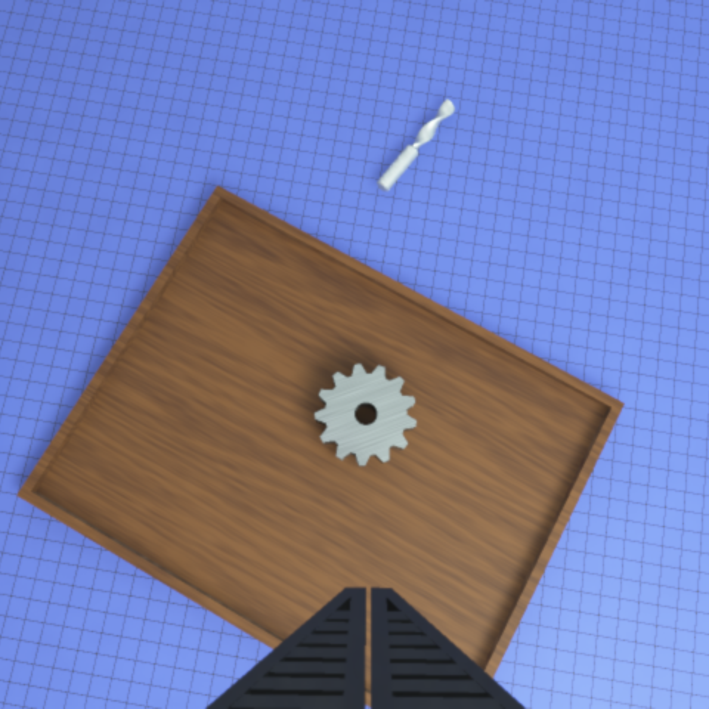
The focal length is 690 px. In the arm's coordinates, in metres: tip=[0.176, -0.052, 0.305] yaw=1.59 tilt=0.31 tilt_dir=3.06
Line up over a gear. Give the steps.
Gear: pixel (370, 398)
Spot straight below the gripper: (354, 533)
Offset right in the picture ≈ 0.007 m
Offset up in the picture ≈ 0.077 m
Picture right, in the arm's axes = (cos(yaw), sin(yaw)) = (cos(1.59), sin(1.59)) = (-0.019, 1.000)
Picture up, in the arm's axes = (-sin(yaw), cos(yaw)) = (-1.000, -0.019)
Move = offset right × picture right + offset up × picture up = 0.007 × (-0.019, 1.000) + 0.077 × (-1.000, -0.019) = (-0.077, 0.006) m
Target = tip + move = (0.176, -0.052) + (-0.077, 0.006) = (0.099, -0.046) m
Distance to move = √((-0.077)² + 0.006²) = 0.077 m
Lined up before moving (within 0.02 m)? 0.077 ≥ 0.02, so no
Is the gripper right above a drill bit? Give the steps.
Drill bit: pixel (412, 149)
Spot straight below the gripper: (354, 533)
Offset right in the picture ≈ 0.036 m
Offset up in the picture ≈ 0.239 m
Picture right, in the arm's axes = (cos(yaw), sin(yaw)) = (cos(1.59), sin(1.59)) = (-0.019, 1.000)
Picture up, in the arm's axes = (-sin(yaw), cos(yaw)) = (-1.000, -0.019)
Move = offset right × picture right + offset up × picture up = 0.036 × (-0.019, 1.000) + 0.239 × (-1.000, -0.019) = (-0.240, 0.031) m
Target = tip + move = (0.176, -0.052) + (-0.240, 0.031) = (-0.064, -0.021) m
Distance to move = √((-0.240)² + 0.031²) = 0.242 m
Lined up (within 0.02 m)? 0.242 ≥ 0.02, so no
